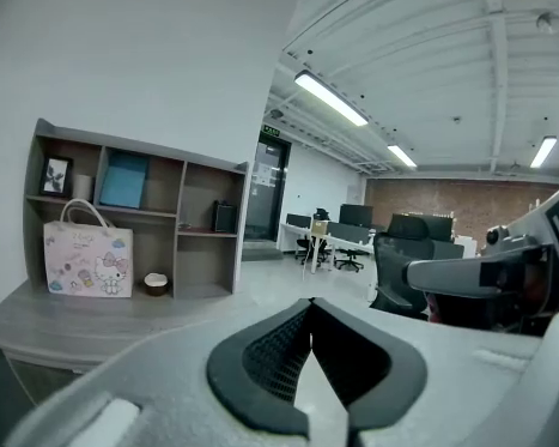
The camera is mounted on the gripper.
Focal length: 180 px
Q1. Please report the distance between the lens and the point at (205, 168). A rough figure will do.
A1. 0.8 metres

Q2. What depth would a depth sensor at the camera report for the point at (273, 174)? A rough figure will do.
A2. 4.0 metres

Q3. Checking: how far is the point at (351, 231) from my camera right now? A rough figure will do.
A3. 2.6 metres

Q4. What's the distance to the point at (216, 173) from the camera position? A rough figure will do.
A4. 0.8 metres

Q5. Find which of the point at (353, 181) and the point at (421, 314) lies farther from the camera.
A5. the point at (353, 181)

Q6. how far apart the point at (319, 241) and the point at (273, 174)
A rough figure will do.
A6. 1.9 metres

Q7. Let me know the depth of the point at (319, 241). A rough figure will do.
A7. 3.2 metres

